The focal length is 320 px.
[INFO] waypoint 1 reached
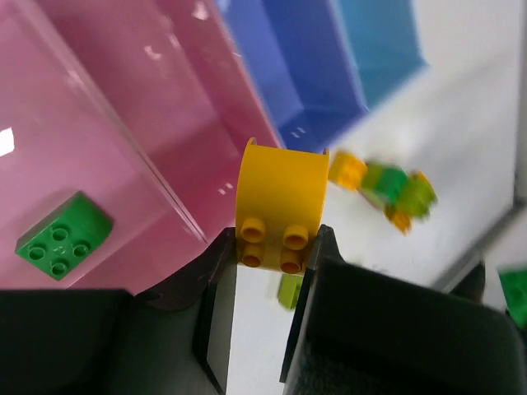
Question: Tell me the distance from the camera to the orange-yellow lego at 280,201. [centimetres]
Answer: Around 12.0 cm.

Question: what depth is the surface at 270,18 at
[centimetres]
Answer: Around 24.6 cm.

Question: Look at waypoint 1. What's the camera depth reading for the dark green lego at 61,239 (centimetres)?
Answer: Around 19.7 cm.

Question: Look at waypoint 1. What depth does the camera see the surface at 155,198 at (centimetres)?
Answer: Around 24.0 cm.

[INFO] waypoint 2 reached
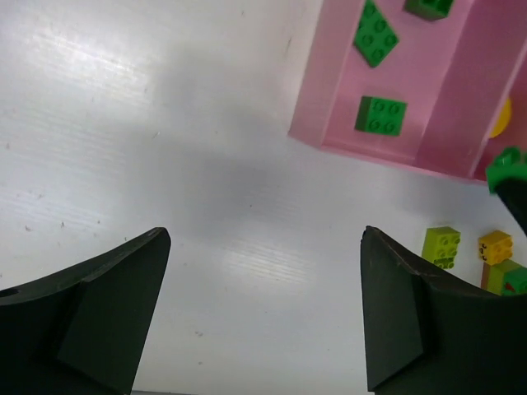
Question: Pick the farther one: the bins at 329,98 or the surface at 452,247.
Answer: The surface at 452,247.

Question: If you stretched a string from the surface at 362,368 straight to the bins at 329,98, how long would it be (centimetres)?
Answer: Around 36.6 cm.

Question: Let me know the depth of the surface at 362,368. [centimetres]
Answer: Around 42.8 cm.

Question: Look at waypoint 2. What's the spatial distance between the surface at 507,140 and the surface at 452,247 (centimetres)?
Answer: Around 12.9 cm.

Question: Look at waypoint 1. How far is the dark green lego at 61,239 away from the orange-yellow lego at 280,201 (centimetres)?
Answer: Around 15.2 cm.

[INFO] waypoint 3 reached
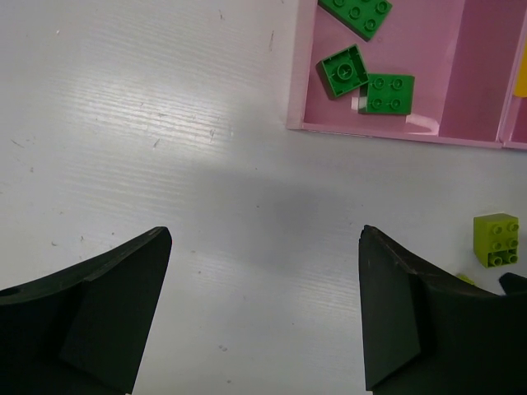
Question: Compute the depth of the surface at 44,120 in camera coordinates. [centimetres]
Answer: Around 27.2 cm.

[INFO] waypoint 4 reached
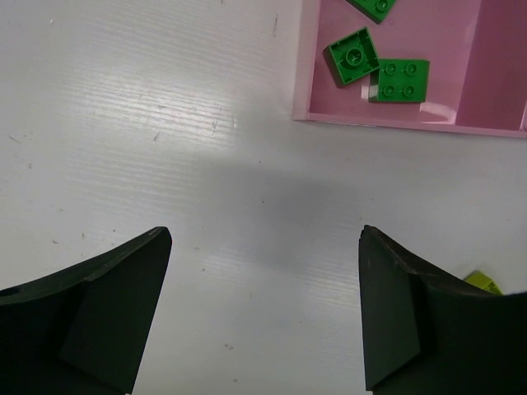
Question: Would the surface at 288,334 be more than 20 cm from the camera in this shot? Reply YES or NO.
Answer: YES.

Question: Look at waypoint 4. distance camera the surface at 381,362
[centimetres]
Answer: Around 10.0 cm.

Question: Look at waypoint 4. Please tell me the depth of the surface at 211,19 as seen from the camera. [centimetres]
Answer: Around 25.4 cm.

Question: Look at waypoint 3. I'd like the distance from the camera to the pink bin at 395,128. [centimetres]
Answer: Around 29.5 cm.

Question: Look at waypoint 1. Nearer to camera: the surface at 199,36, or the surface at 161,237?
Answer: The surface at 199,36.

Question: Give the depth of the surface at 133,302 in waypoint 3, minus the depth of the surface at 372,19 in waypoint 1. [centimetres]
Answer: -15.5 cm.

